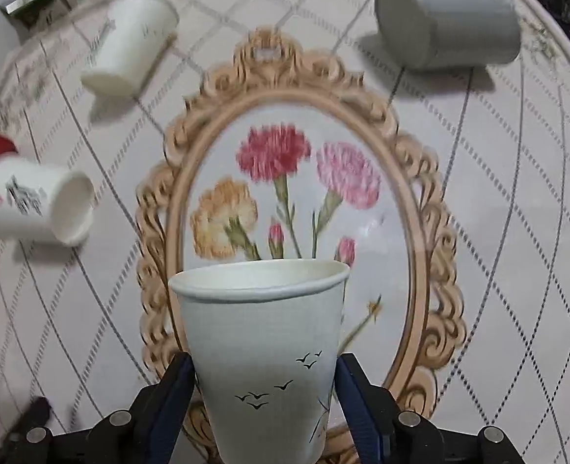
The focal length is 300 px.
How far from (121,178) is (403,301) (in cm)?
21.7

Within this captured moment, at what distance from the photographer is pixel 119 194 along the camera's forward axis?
20.3cm

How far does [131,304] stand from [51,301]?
0.088 meters

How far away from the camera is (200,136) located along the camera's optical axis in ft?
0.680

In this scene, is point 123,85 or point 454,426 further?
point 123,85

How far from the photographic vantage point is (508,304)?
0.163m

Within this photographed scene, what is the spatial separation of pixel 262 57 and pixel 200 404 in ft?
0.866

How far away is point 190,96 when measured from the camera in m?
0.218

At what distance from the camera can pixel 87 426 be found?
16.3 centimetres

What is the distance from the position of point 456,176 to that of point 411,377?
13.7cm

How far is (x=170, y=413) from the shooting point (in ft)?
0.240

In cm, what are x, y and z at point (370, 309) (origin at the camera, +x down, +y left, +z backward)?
(4.5, -5.1, -17.0)

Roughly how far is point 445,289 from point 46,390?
32.1cm

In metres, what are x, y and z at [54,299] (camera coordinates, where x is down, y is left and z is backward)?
(0.047, 0.187, -0.190)

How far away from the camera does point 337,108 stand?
8.01 inches

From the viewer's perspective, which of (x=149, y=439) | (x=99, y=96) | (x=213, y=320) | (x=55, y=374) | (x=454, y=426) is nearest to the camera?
(x=149, y=439)

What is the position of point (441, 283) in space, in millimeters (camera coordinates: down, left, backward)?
(29, -98, -170)

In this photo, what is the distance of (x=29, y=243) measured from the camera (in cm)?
20.5

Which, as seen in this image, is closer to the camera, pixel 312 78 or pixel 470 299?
pixel 470 299

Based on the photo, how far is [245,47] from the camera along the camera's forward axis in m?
0.226

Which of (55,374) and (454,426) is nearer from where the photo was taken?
(454,426)

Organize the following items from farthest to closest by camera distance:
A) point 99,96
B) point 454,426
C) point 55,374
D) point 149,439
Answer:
1. point 99,96
2. point 55,374
3. point 454,426
4. point 149,439

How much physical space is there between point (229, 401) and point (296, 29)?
278mm
